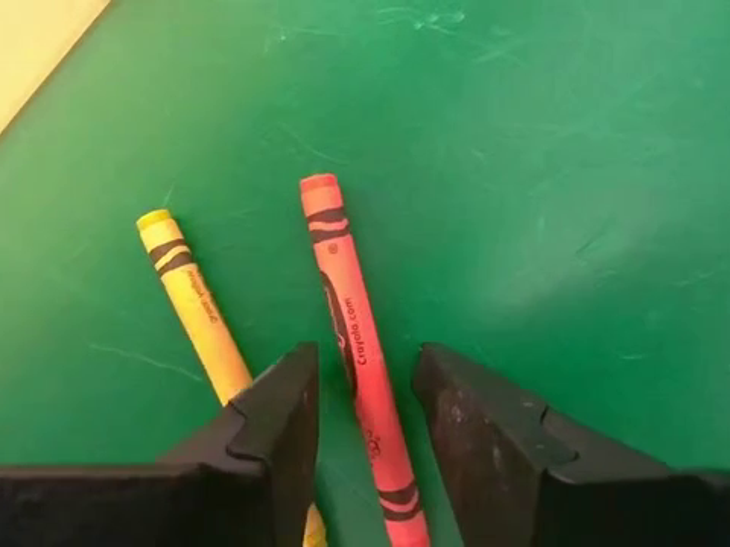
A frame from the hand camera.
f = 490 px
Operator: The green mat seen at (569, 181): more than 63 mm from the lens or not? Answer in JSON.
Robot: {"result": true}
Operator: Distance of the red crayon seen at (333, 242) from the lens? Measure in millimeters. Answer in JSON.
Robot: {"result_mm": 104}
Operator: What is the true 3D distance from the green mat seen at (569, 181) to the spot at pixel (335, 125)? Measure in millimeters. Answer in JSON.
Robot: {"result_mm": 51}
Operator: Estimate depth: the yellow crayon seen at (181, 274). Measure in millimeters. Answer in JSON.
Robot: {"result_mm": 107}
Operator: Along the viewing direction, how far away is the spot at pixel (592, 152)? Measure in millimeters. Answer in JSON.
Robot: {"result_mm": 105}
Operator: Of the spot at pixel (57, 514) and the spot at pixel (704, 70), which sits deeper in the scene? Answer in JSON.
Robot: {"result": "spot at pixel (704, 70)"}
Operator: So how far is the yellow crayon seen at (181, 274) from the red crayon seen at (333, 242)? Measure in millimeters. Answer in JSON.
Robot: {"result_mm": 35}
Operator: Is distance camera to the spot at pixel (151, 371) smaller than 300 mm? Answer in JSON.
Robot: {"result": true}
